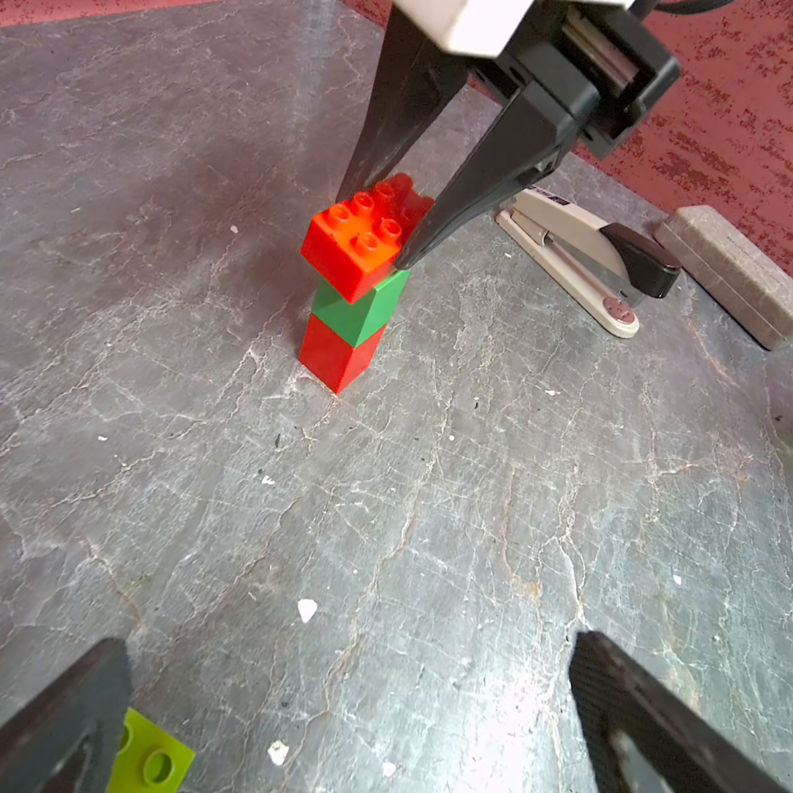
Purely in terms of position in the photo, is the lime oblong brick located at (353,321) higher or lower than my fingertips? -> In the photo, the lime oblong brick located at (353,321) appears higher than the fingertips.
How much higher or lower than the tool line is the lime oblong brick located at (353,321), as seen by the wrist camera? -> In the gripper's frame, the lime oblong brick located at (353,321) sits relative to its pointing line, up or down, at 0.018 meters up.
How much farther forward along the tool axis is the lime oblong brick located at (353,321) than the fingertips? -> Depth-wise, along the approach, the lime oblong brick located at (353,321) lies in front of the fingers by 0.157 meters.
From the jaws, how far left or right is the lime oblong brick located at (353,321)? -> Taken left-right from the claw, the lime oblong brick located at (353,321) is located 0.001 meters right.
